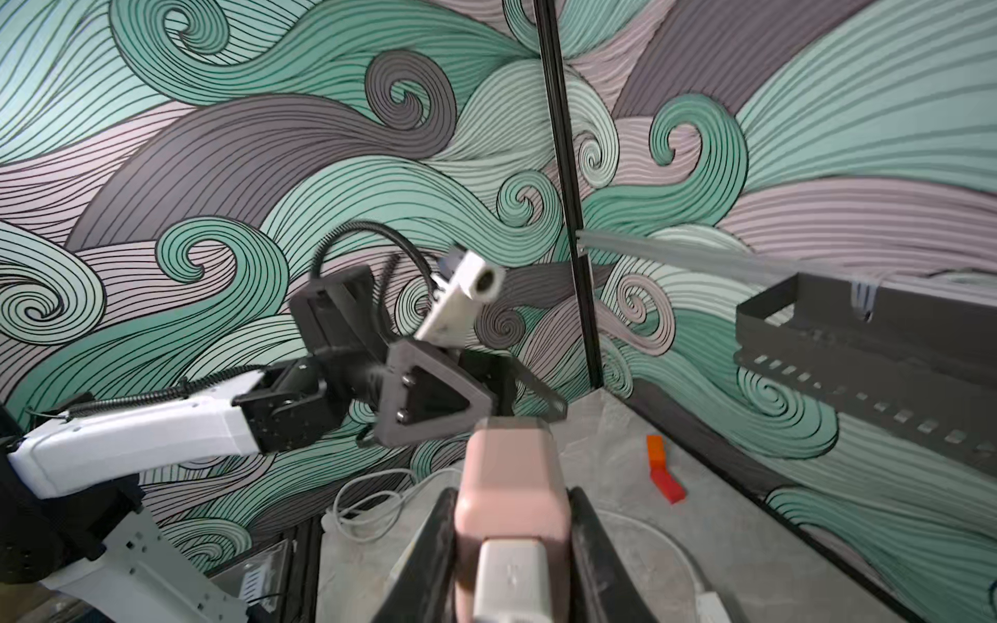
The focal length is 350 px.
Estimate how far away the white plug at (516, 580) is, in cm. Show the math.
Physical size ≈ 1.5 cm
Opposite edges: (476, 580), (550, 580)
Apparent size = 550 − 476 = 74 px
Distance = focal length × physical size ÷ apparent size = 350 × 1.5 ÷ 74 = 7.1 cm
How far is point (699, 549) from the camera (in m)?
0.546
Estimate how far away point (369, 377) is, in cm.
30.3
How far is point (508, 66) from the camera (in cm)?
72.5
